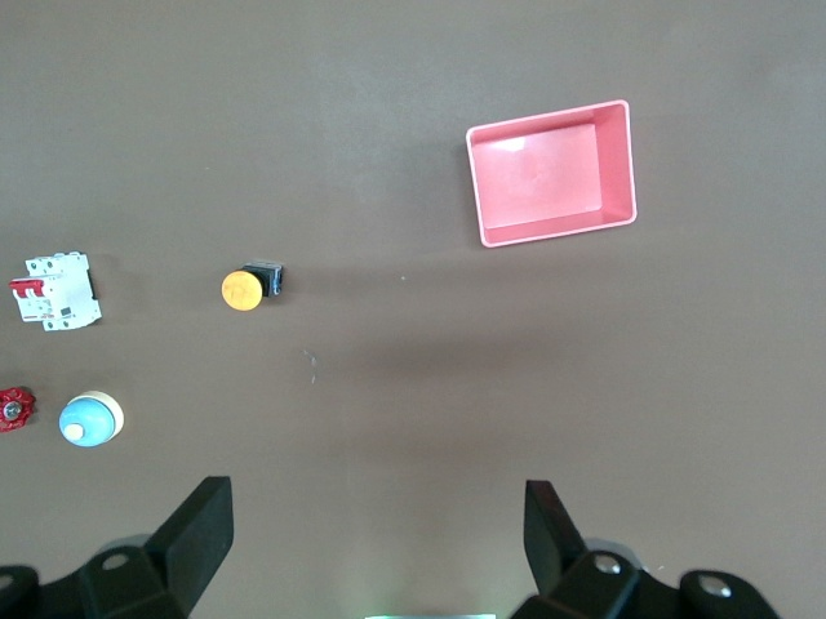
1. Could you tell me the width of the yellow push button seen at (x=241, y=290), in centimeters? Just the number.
3.9
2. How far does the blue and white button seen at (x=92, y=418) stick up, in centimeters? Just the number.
4.1
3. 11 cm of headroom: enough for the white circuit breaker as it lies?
yes
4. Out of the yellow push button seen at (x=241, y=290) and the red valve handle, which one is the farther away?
red valve handle
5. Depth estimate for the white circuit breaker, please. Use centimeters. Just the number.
51.9
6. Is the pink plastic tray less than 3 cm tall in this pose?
no
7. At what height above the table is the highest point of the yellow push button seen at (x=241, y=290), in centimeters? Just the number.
8.0
